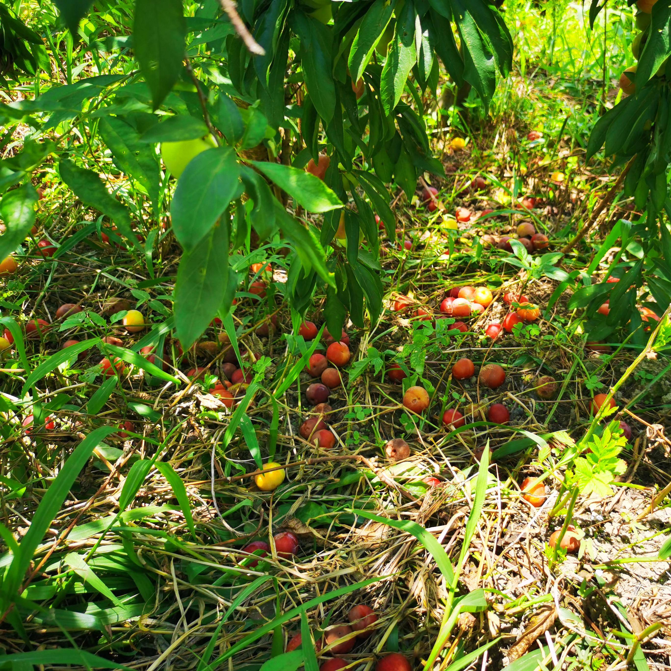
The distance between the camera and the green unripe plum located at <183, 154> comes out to 57 cm.
